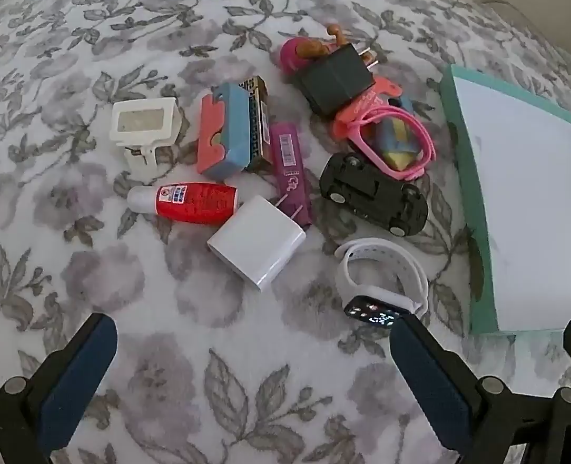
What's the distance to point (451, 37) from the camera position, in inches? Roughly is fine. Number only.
12
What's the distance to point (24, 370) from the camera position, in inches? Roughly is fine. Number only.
6
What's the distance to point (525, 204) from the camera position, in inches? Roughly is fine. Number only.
9
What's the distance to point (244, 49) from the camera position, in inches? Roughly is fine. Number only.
11
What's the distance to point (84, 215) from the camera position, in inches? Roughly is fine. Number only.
8
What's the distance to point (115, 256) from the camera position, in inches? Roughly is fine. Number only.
8
